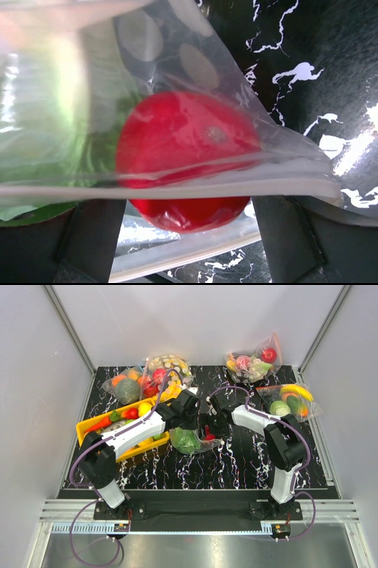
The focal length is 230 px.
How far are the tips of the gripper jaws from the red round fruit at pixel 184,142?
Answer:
3.9 cm
